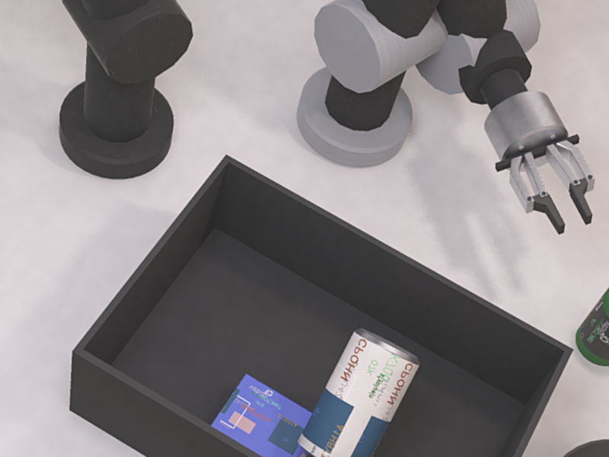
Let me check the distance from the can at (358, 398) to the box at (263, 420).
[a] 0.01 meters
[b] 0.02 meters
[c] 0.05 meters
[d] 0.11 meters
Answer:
d
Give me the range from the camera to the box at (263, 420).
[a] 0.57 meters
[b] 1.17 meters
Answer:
b
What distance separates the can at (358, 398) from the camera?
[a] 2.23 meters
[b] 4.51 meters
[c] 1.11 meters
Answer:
c
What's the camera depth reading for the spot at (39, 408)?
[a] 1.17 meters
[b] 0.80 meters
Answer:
a
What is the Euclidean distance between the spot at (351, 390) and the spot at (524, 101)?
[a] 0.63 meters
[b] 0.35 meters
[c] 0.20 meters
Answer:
b
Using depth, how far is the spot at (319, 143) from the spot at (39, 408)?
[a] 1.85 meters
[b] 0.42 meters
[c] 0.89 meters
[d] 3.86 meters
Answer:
b
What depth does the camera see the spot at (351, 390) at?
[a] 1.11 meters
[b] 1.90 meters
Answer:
a
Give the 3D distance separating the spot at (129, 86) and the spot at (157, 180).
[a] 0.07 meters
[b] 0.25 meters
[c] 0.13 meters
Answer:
c
